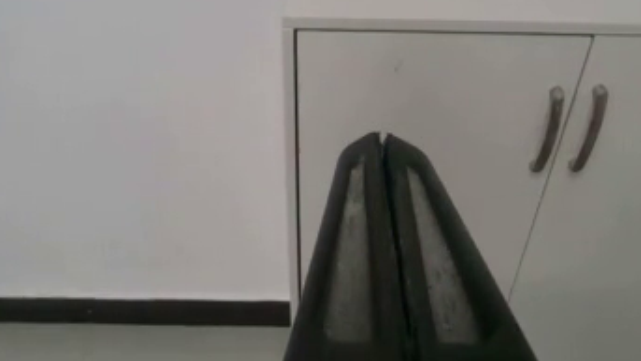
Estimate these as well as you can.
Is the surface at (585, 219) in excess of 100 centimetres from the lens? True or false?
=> false
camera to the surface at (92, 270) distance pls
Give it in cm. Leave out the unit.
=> 114.1
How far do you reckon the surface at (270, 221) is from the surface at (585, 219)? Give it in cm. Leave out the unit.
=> 54.7
